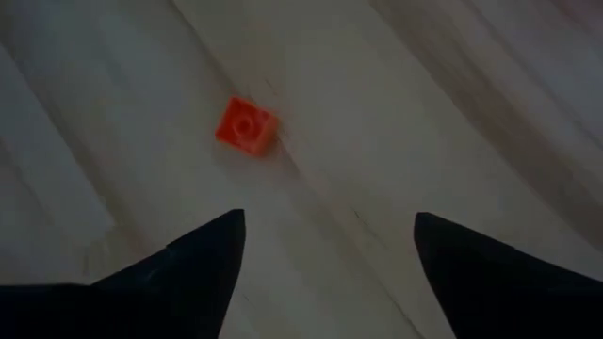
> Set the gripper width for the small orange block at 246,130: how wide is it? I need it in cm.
3.6 cm wide.
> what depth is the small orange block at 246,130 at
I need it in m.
Its depth is about 0.205 m.
